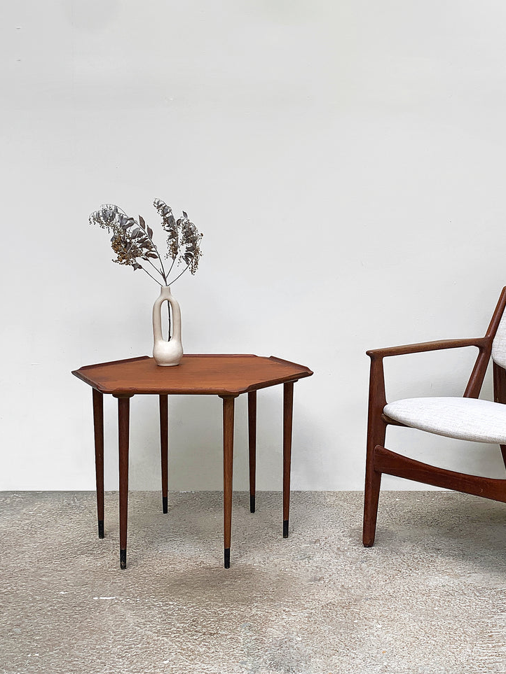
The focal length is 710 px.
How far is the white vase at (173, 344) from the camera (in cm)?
236.3
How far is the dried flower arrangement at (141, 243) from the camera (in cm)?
231.1
